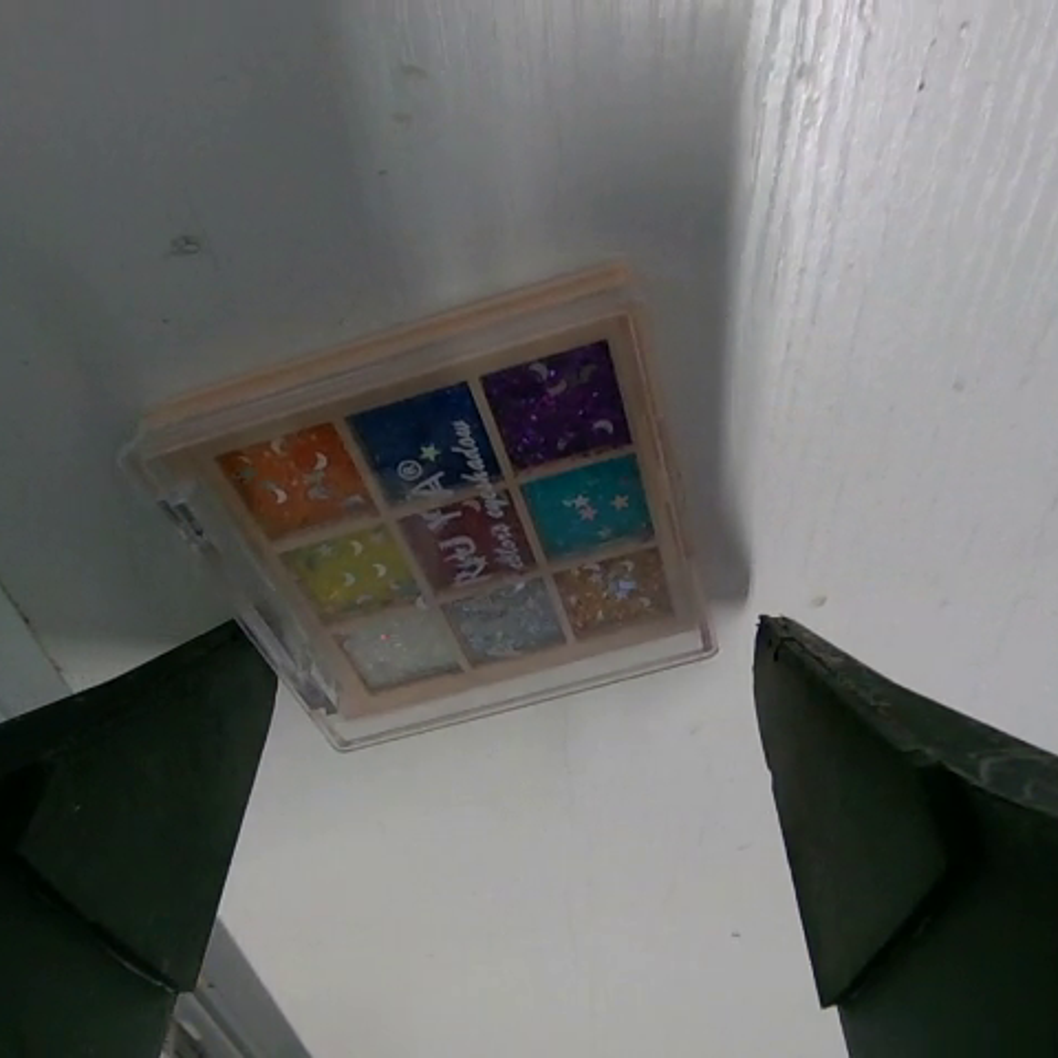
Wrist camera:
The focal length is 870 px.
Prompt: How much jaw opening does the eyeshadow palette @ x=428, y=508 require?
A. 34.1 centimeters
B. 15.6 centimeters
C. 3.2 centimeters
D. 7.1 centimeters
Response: D. 7.1 centimeters

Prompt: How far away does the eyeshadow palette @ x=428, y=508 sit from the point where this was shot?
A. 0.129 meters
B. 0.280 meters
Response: A. 0.129 meters

